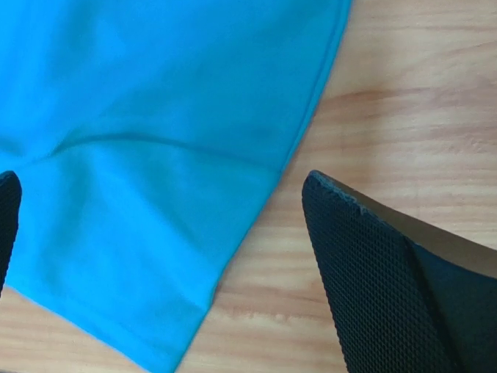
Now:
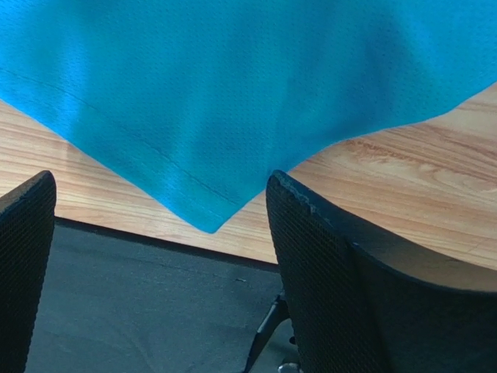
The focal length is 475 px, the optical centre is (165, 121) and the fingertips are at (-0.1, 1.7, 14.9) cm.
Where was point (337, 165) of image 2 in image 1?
[225, 324]
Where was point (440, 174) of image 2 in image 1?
[291, 320]
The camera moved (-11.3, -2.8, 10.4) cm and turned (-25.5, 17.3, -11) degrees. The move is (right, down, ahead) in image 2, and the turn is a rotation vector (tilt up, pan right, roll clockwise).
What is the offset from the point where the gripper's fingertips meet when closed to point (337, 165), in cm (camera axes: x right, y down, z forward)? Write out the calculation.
Same point in image 1: (225, 324)
Lens distortion: small
Corrected for the turn = (225, 324) rotated by (25.5, -17.3, 11) degrees = (62, 96)
Parallax in x = 62 - 337 = -275 px
Pixels from centre = 62 - 165 = -103 px
Depth = (focal length · move right - pixels from centre · move ahead) / parallax = (475 · (-11.3) - (-103) · 10.4) / (-275) = (-5367.5 - (-1071.2)) / (-275) = -4296.3 / (-275) = 15.6 cm
Right of the camera = (x - centre x) · depth / focal length = (337 - 165) · 15.6 / 475 = 5.6 cm
Down from the camera = (y - centre y) · depth / focal length = (165 - 121) · 15.6 / 475 = 1.4 cm
From the fingertips = (right, down, depth) - fingertips = (5.6, 1.4, 15.6) - (-0.1, 1.7, 14.9) = (5.7, -0.3, 0.7) cm
Is that point where the fingertips would close? no
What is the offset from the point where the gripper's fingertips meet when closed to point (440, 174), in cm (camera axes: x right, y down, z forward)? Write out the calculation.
Same point in image 1: (291, 320)
Lens distortion: small
Corrected for the turn = (291, 320) rotated by (25.5, -17.3, 11) degrees = (123, 101)
Parallax in x = 123 - 440 = -317 px
Pixels from centre = 123 - 165 = -42 px
Depth = (focal length · move right - pixels from centre · move ahead) / parallax = (475 · (-11.3) - (-42) · 10.4) / (-317) = (-5367.5 - (-436.8)) / (-317) = -4930.7 / (-317) = 15.6 cm
Right of the camera = (x - centre x) · depth / focal length = (440 - 165) · 15.6 / 475 = 9.0 cm
Down from the camera = (y - centre y) · depth / focal length = (174 - 121) · 15.6 / 475 = 1.7 cm
From the fingertips = (right, down, depth) - fingertips = (9.0, 1.7, 15.6) - (-0.1, 1.7, 14.9) = (9.1, 0.0, 0.7) cm
Is that point where the fingertips would close? no
